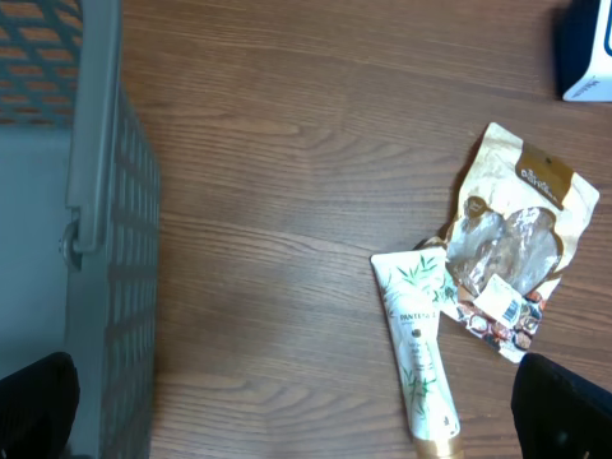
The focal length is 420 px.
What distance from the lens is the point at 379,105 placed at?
48.1 cm

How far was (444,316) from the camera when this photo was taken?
0.468 metres

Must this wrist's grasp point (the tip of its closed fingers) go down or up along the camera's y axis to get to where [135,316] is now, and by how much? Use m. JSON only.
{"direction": "down", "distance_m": 0.033}

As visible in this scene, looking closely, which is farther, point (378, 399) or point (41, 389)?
point (378, 399)

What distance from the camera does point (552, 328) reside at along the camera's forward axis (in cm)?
47.9

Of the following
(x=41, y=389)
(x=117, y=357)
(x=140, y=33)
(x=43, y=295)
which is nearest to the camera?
(x=41, y=389)

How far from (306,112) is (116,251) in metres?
0.293

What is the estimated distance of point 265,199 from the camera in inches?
18.04

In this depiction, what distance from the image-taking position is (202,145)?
0.456m

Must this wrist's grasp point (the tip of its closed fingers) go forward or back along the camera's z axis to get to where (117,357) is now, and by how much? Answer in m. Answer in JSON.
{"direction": "forward", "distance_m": 0.159}

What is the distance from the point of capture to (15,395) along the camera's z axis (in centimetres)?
7.3

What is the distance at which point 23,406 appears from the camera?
0.075 m

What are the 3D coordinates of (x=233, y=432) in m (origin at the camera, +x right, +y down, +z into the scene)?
(-0.077, 0.215, 0.433)

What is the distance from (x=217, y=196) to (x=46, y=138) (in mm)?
193

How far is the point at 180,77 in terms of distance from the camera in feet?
1.509

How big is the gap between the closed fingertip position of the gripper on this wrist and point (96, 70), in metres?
0.155

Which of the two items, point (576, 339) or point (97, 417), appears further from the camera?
point (576, 339)

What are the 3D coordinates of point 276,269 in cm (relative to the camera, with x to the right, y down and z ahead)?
(-3.3, 4.4, 45.3)

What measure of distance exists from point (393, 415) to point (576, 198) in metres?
0.318

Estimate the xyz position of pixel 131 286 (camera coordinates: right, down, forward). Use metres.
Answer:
(-0.126, 0.041, 0.292)

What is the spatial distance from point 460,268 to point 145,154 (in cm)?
33.1

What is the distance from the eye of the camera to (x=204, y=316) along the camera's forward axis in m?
0.441

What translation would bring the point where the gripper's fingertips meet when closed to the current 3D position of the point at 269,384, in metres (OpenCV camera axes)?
(-0.034, 0.132, 0.347)

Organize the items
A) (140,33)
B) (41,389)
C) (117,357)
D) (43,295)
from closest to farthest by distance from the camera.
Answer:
(41,389) → (117,357) → (43,295) → (140,33)

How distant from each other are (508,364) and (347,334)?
0.186 m

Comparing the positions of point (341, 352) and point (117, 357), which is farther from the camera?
point (341, 352)

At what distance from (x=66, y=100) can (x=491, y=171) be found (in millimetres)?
434
